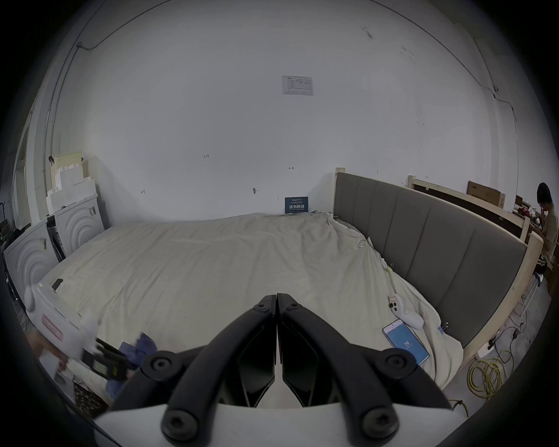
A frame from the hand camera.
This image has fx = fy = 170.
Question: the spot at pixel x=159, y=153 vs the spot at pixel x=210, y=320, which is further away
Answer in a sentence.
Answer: Between the spot at pixel x=159, y=153 and the spot at pixel x=210, y=320, the one lying at greater depth is the spot at pixel x=159, y=153.

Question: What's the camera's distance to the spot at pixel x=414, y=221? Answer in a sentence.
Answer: The spot at pixel x=414, y=221 is at a depth of 16.4 inches.

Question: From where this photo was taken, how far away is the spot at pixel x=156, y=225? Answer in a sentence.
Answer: Seen from the camera, the spot at pixel x=156, y=225 lies at a depth of 41.4 inches.

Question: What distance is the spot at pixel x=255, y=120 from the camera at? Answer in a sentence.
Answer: The depth of the spot at pixel x=255, y=120 is 39.4 inches.

